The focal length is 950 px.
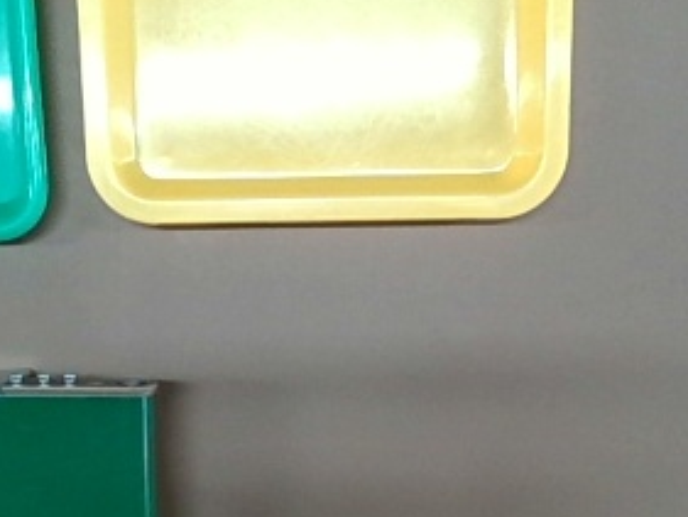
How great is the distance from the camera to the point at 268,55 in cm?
55.0

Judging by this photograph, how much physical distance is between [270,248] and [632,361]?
22.3 cm

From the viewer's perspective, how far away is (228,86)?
55.1cm

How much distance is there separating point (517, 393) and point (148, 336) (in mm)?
222

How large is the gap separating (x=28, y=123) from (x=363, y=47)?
192 mm

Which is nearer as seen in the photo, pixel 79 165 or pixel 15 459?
pixel 15 459

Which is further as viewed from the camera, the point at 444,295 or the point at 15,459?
the point at 444,295

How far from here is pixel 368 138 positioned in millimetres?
554

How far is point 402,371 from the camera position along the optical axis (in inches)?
22.09

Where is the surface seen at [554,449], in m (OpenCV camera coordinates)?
(0.126, 0.115, 0.565)

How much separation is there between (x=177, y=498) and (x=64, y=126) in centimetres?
22.9

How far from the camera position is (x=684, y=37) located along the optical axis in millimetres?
552

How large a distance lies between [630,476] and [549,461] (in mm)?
50

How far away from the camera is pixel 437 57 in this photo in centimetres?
55.1

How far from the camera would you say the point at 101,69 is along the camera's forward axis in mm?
529

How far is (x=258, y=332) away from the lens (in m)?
0.559

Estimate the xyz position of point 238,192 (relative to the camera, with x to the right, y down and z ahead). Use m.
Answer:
(-0.060, -0.036, 0.544)

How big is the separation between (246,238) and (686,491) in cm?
30.5

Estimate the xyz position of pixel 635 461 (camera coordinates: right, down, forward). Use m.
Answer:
(0.175, 0.123, 0.566)

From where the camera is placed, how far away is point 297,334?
1.834 feet

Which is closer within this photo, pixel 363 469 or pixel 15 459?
pixel 15 459
